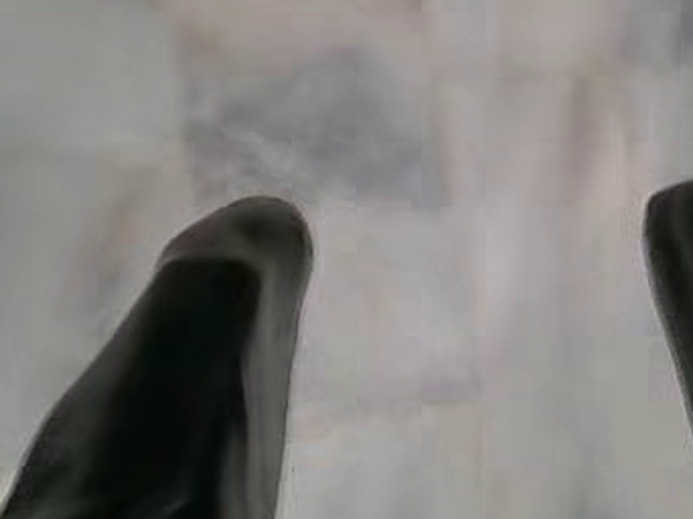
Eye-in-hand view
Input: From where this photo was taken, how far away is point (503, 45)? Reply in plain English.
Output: Depth: 81.1 cm.
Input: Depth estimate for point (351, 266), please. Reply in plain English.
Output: Depth: 76.5 cm.
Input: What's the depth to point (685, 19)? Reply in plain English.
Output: I'd estimate 84.5 cm.
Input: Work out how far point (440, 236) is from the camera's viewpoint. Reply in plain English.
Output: Its depth is about 78.6 cm.
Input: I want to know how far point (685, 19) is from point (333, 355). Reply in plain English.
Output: About 51.3 cm.
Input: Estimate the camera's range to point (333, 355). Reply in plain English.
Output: 75.8 cm, roughly.
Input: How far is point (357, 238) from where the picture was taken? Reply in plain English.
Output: 76.8 cm from the camera.
